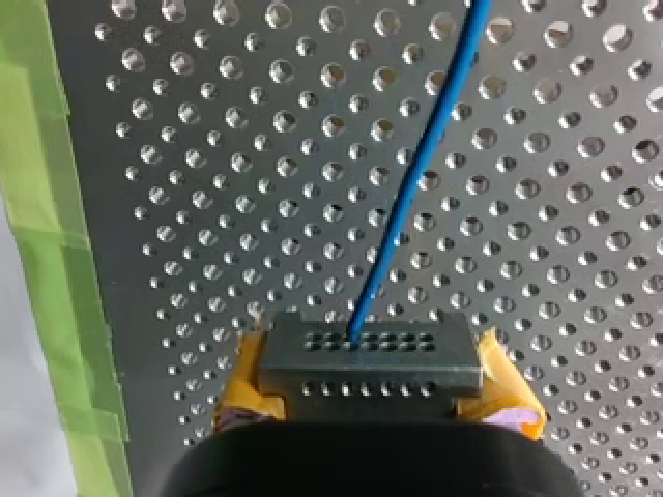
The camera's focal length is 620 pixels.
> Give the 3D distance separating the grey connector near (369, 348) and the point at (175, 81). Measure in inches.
6.8 in
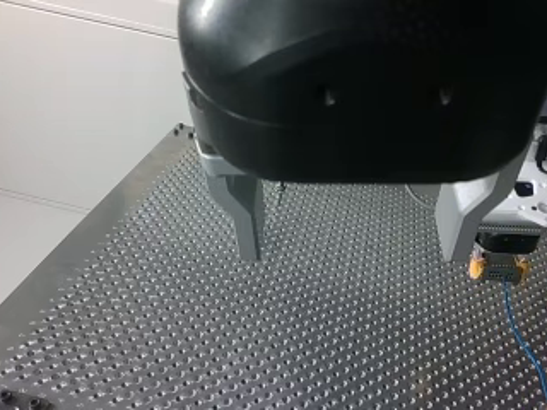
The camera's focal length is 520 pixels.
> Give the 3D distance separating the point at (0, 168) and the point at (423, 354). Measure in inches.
67.6 in
